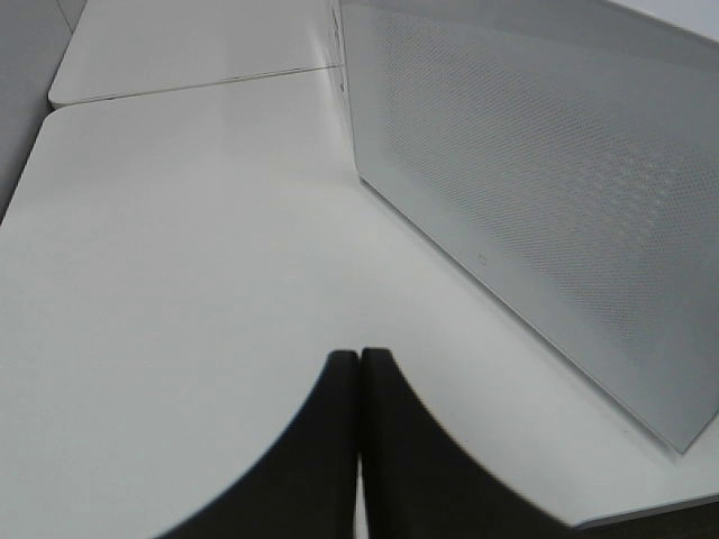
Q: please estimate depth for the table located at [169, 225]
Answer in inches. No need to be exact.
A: About 22 inches.
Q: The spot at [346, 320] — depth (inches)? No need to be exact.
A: About 18 inches.
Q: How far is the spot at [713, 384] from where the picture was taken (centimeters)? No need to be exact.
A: About 29 centimeters.
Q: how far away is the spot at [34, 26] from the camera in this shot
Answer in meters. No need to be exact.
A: About 0.74 meters.
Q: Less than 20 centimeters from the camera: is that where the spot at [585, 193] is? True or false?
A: False.
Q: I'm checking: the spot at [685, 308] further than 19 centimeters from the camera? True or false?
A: True.
